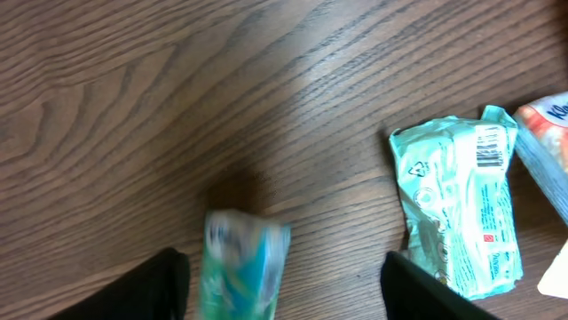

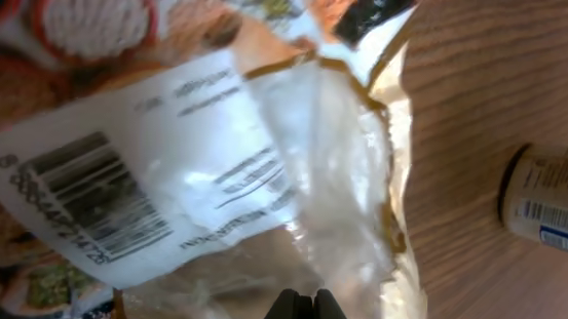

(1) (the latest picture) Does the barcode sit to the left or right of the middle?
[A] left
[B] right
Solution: [A]
